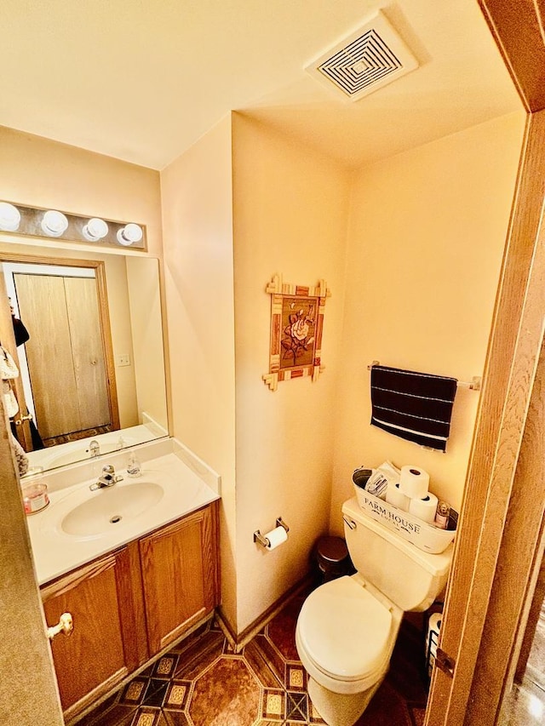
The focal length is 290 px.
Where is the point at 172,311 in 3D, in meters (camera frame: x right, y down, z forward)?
(-0.58, -0.30, 1.70)

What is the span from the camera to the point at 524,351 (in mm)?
473

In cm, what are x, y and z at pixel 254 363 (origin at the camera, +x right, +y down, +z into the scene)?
(-8, 0, 133)

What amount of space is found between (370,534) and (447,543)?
1.12ft

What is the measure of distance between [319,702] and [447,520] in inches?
37.0

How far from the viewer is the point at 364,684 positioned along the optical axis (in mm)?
1138

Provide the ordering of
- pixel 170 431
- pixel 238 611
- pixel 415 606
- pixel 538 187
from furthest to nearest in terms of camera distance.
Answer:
1. pixel 170 431
2. pixel 238 611
3. pixel 415 606
4. pixel 538 187

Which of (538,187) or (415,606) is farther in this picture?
(415,606)

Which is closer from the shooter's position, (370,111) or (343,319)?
(370,111)

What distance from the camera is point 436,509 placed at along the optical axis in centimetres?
132

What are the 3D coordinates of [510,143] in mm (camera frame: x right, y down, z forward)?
(882, -814, 1083)

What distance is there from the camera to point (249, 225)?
3.91ft

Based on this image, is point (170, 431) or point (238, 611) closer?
point (238, 611)

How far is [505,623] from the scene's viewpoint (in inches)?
20.4

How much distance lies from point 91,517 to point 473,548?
167 centimetres

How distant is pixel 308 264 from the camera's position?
4.81 feet

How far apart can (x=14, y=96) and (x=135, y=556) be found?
1.82 m

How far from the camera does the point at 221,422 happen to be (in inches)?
54.7

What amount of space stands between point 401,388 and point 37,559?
5.53ft

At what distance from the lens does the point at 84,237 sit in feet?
4.84

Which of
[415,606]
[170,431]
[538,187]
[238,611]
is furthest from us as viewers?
[170,431]

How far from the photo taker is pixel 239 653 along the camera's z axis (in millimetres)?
1541

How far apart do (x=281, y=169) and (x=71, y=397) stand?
1.57 m
